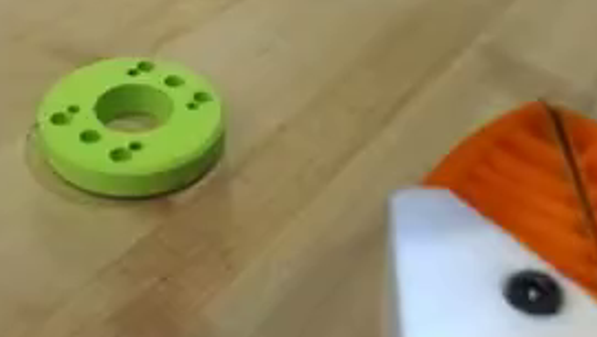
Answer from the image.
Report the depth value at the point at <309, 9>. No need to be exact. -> roughly 525 millimeters
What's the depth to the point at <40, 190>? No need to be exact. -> roughly 384 millimeters
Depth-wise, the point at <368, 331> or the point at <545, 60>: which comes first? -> the point at <368, 331>
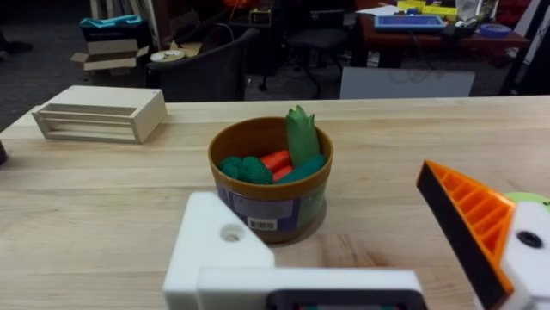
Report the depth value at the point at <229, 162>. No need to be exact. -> roughly 358 millimeters
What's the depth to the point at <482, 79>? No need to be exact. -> roughly 2872 millimeters
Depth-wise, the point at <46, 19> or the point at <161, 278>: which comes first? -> the point at <161, 278>
